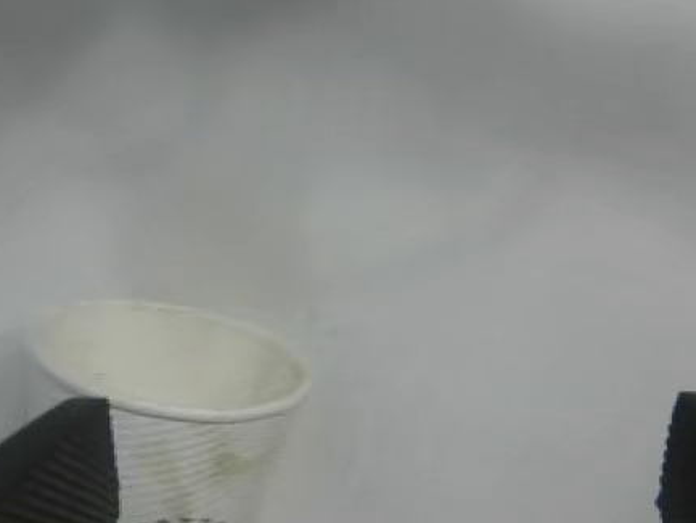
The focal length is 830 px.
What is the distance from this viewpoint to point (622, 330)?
0.30 m

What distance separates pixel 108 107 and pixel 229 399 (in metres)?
0.11

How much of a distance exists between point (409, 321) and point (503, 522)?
0.320 feet

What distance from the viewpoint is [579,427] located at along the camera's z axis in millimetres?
317

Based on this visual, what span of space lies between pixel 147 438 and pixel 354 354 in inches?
4.08

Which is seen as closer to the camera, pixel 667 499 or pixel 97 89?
pixel 667 499

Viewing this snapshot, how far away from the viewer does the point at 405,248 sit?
0.30 m

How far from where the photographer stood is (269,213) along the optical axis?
29.3 cm

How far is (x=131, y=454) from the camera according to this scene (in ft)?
0.74

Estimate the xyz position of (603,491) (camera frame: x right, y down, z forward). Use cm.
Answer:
(10.2, 9.1, 32.6)

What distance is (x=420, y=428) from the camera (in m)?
0.32

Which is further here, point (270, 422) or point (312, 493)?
point (312, 493)

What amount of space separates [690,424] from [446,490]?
0.23m

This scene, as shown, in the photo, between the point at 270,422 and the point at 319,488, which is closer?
the point at 270,422

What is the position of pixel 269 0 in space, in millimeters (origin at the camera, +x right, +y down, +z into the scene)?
(-26, -86, 278)

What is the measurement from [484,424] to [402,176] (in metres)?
0.10

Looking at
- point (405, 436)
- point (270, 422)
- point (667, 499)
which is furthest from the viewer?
point (405, 436)

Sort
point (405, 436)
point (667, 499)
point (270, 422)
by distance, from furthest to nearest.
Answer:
point (405, 436) → point (270, 422) → point (667, 499)

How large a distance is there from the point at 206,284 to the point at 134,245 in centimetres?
2.8

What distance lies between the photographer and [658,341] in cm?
30.2

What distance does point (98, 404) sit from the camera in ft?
0.39

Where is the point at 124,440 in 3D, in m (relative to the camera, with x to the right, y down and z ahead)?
(-0.058, 0.047, 0.223)

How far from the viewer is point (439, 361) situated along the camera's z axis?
0.31 metres
